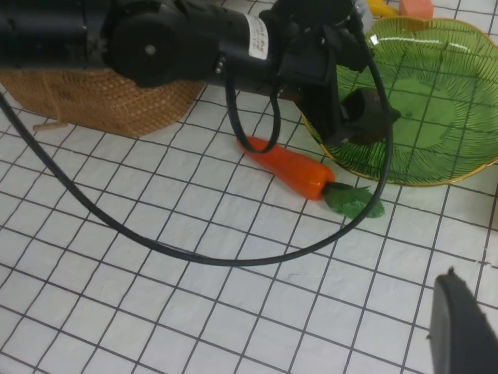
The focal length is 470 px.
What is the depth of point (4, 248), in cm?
54.8
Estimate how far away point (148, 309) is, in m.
0.49
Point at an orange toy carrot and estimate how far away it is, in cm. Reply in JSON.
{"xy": [307, 177], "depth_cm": 49.8}
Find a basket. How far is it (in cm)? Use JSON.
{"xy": [93, 99], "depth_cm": 54.9}
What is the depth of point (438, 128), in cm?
55.1
